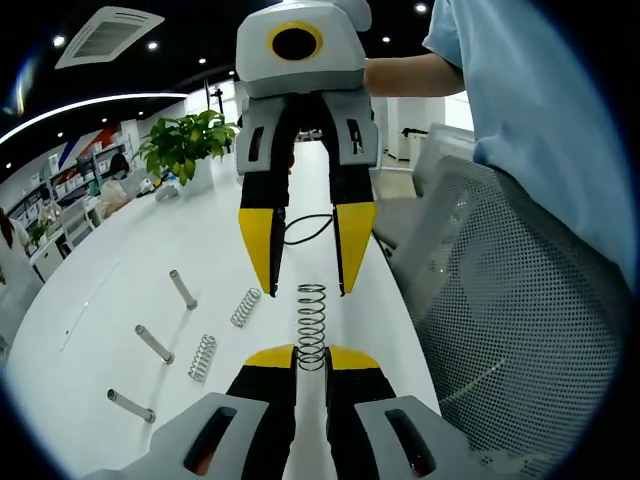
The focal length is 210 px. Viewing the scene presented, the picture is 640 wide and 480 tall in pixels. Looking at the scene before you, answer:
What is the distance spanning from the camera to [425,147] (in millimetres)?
1022

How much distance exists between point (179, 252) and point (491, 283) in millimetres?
481

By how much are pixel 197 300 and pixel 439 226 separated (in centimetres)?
32.0

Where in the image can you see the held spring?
(310, 323)

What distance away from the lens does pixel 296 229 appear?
1.253 feet

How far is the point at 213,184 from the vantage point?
739 mm

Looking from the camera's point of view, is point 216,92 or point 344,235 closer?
point 344,235

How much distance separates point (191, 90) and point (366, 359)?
661.9 cm

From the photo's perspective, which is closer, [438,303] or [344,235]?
[344,235]

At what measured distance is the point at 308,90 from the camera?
108mm

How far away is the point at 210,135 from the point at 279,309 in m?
0.665

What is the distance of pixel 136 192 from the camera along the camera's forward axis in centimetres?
96.8

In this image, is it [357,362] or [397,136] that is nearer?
[357,362]

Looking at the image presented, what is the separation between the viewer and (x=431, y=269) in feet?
0.725

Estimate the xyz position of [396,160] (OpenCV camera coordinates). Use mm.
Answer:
(1814, -1951, 4123)

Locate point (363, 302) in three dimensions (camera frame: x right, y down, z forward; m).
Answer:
(0.056, 0.061, 0.231)

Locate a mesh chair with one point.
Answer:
(481, 300)

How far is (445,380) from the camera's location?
15.3 cm

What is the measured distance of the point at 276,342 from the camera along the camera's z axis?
0.195 m
